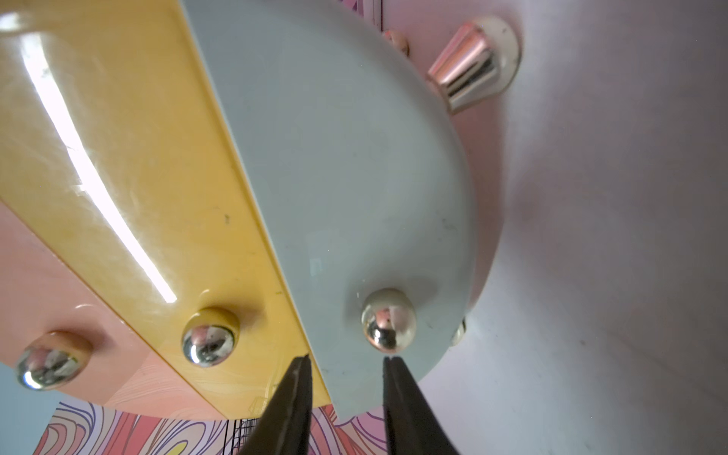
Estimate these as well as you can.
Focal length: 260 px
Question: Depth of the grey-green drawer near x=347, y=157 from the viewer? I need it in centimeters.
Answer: 7.1 centimetres.

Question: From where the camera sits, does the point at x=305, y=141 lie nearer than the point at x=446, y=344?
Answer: Yep.

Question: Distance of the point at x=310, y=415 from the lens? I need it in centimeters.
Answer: 6.8 centimetres.

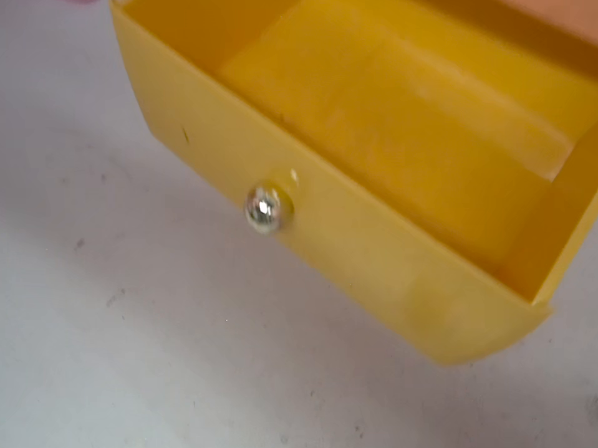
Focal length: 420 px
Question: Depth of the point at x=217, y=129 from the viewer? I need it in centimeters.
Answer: 22.2 centimetres.

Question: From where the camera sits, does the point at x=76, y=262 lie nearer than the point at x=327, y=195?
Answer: Nope.

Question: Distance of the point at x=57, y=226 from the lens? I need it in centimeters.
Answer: 34.8 centimetres.

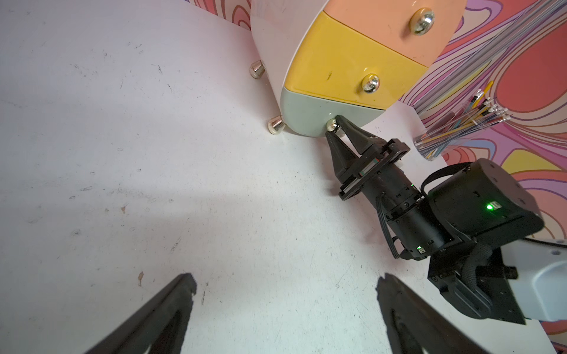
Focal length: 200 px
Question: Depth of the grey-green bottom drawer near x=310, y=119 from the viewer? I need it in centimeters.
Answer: 29.7 centimetres.

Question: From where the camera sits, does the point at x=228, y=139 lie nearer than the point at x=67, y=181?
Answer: Nope.

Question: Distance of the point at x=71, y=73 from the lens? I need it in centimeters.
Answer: 22.5 centimetres.

